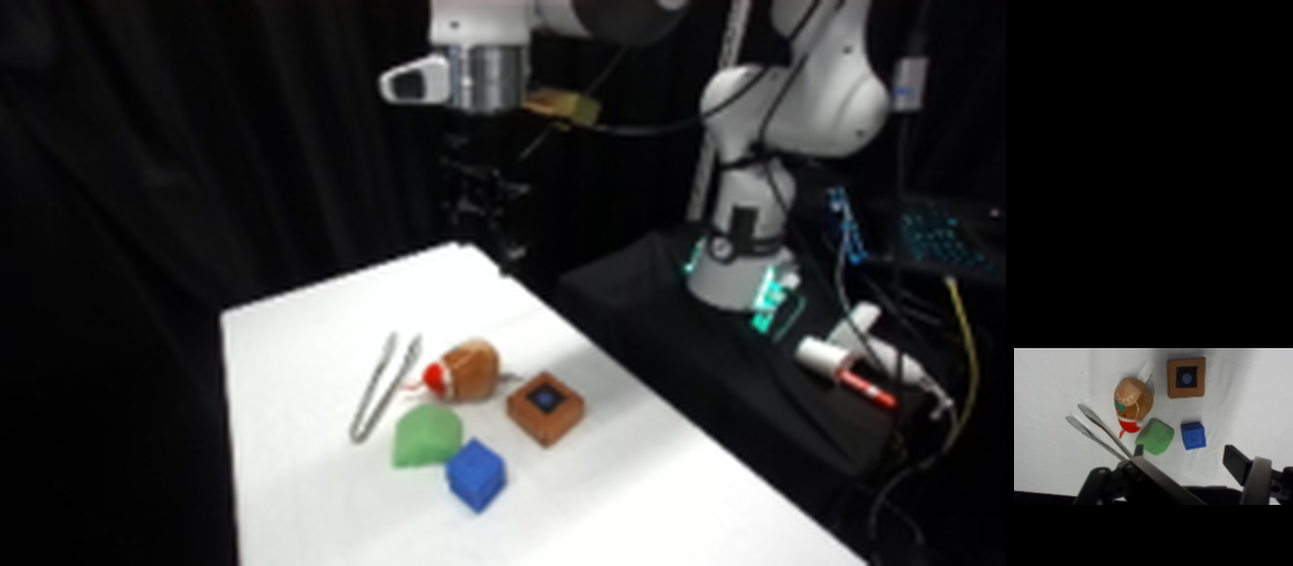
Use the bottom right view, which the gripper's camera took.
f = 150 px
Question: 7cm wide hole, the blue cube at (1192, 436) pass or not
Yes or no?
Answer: Yes

